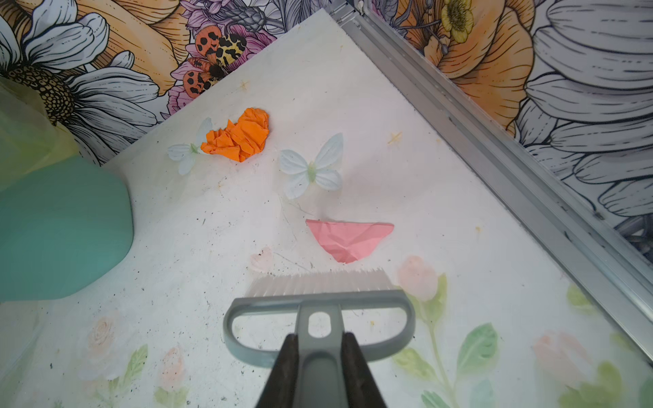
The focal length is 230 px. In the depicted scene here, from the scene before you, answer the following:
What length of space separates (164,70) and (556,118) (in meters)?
0.596

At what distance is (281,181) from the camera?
345mm

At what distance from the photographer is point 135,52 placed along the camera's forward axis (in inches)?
15.12

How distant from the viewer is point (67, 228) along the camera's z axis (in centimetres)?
30.5

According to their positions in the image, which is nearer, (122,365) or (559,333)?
(559,333)

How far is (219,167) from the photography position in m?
0.389

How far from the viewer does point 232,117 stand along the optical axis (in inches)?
16.42

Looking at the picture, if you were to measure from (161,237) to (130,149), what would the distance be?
0.747ft

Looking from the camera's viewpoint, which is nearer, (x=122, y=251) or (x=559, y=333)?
(x=559, y=333)

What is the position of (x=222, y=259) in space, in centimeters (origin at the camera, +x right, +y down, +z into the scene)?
(-14.2, 5.9, 33.3)

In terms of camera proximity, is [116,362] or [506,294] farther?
[116,362]

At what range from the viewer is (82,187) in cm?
33.9

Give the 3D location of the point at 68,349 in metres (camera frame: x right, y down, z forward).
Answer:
(-0.401, 0.197, 0.362)

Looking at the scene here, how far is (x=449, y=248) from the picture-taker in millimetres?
257

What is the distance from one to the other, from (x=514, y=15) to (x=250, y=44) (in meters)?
0.422

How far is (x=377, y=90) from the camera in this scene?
0.347 metres

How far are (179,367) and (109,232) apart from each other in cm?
22.4

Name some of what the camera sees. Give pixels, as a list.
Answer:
- grey-blue brush (318, 300)
